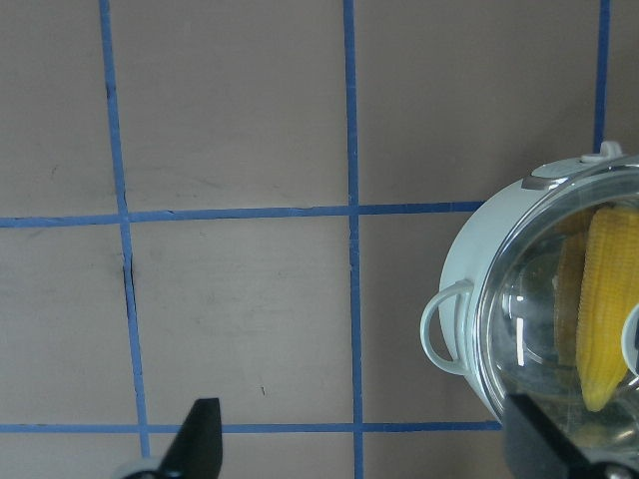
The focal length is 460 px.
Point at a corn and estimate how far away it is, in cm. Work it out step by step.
Location: (611, 271)
Edges: (596, 410), (620, 206)
Size in the image = √((620 − 596)² + (410 − 206)²) = 205 px
True size ≈ 18.1 cm
Depth = focal length × true size ÷ size in the image = 460 × 18.1 ÷ 205 = 40.6 cm
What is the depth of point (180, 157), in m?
0.472
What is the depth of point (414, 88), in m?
0.452
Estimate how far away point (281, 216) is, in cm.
47.6
